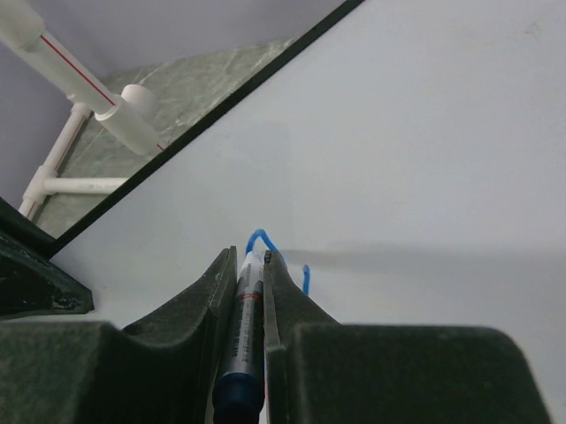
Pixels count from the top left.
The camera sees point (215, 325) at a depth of 8.4cm.
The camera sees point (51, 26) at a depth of 72.2cm.
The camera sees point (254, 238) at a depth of 20.4cm.
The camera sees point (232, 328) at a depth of 9.6cm.
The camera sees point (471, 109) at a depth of 20.0cm.
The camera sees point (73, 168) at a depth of 68.0cm.
